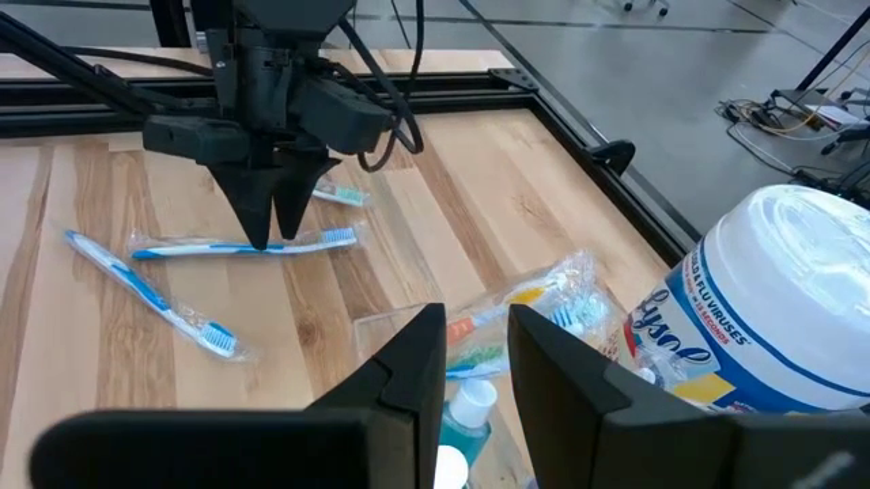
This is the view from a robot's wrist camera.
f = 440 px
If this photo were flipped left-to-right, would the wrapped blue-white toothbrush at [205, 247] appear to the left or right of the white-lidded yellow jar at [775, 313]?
Right.
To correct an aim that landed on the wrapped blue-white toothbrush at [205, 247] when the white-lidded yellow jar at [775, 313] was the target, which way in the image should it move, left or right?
Right.
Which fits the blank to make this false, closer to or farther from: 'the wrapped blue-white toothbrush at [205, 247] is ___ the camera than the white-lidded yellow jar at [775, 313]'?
Closer to.
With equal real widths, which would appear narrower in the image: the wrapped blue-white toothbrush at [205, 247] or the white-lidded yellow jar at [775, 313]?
The wrapped blue-white toothbrush.
